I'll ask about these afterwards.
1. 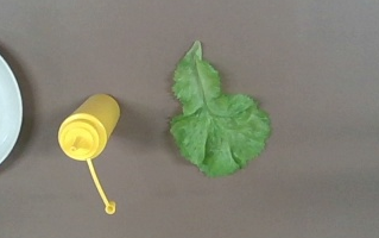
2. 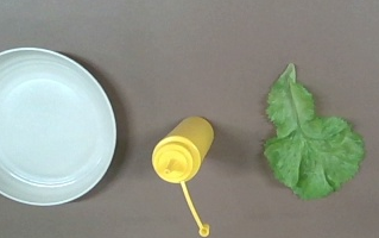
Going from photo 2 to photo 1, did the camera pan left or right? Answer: right
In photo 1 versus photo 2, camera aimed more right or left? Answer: right
